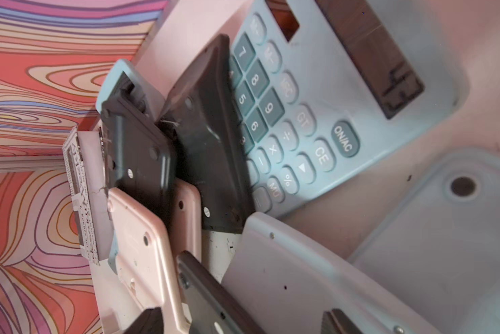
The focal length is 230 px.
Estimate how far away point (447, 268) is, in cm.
11.3
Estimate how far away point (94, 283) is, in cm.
68.6
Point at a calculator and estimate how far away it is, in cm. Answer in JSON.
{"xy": [346, 78], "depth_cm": 10.7}
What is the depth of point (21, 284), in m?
0.635
